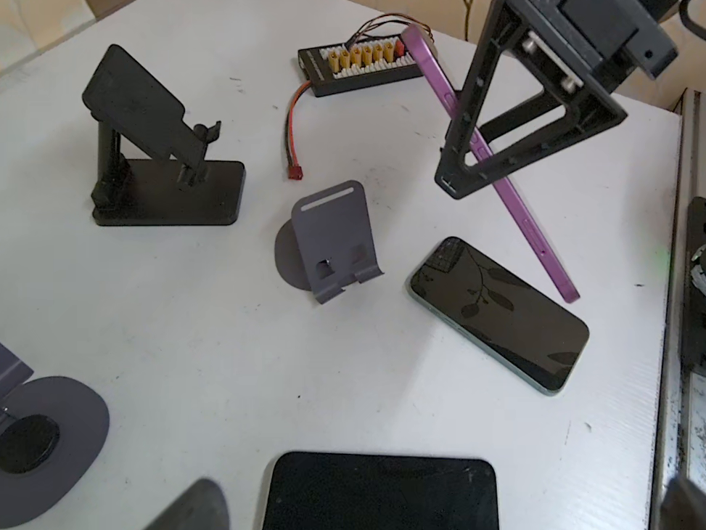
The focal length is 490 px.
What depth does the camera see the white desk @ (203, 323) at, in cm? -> 41cm
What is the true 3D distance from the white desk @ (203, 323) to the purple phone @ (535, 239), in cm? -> 28cm
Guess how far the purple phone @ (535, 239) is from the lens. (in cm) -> 22cm
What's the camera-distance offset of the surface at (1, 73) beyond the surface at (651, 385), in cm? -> 25cm
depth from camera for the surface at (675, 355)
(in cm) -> 37cm
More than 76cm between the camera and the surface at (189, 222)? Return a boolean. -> false
